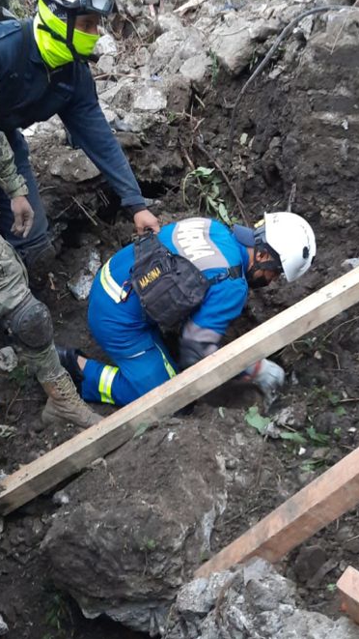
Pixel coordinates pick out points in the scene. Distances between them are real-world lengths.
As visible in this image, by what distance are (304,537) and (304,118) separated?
2712 millimetres

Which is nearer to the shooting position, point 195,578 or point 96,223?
point 195,578

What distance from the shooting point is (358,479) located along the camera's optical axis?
81.4 inches

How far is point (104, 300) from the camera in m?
3.74

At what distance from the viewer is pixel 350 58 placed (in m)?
3.92

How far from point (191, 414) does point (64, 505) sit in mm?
849

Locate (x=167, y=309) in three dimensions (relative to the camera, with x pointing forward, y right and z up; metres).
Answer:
(3.40, -0.06, 0.05)

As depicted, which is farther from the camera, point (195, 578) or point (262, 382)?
point (262, 382)

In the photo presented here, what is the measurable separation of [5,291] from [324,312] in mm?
1527

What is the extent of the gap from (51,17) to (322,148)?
5.69ft

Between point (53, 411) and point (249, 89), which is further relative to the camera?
point (249, 89)

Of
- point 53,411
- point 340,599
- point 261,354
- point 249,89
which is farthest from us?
point 249,89

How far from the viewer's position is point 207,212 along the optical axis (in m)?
4.54

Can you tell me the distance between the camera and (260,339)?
10.0 ft

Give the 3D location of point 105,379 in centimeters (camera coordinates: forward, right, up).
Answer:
(388, -43, -35)

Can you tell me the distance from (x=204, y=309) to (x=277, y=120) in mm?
1608

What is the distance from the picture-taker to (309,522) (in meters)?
2.15

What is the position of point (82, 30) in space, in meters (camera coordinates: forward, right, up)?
(3.22, -0.48, 1.42)

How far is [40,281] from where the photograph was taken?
173 inches

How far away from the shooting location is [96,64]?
557cm

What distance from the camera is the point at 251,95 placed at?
4.52 m

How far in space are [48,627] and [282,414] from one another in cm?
147

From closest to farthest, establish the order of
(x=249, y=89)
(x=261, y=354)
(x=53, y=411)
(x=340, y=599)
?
(x=340, y=599) < (x=261, y=354) < (x=53, y=411) < (x=249, y=89)
